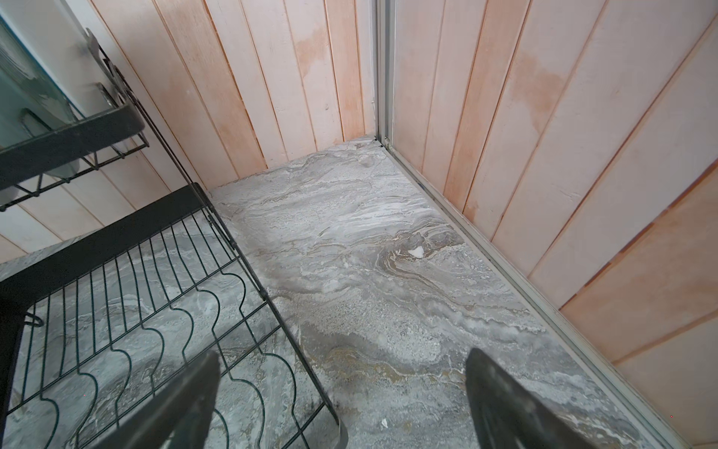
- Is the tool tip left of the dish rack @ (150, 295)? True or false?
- False.
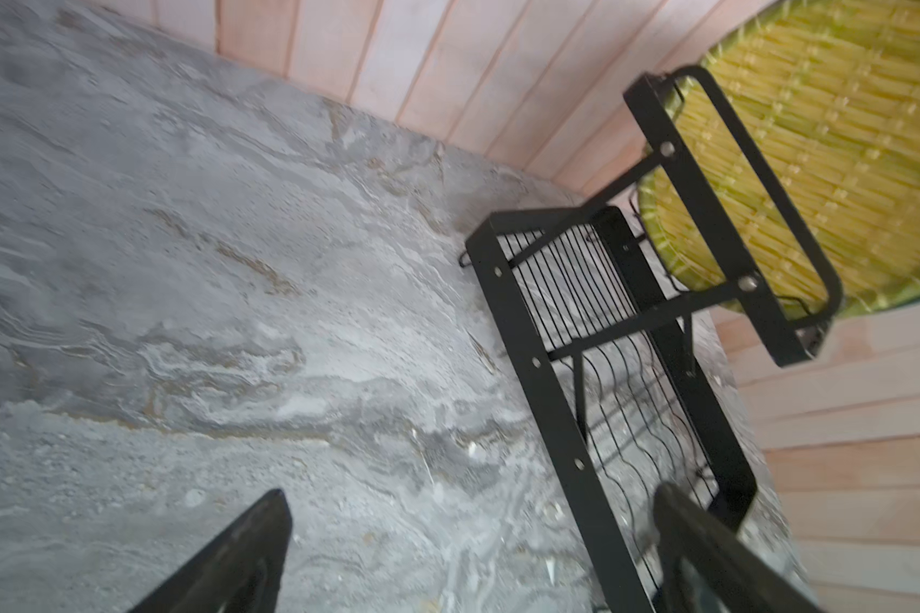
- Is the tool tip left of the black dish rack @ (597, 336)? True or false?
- True.
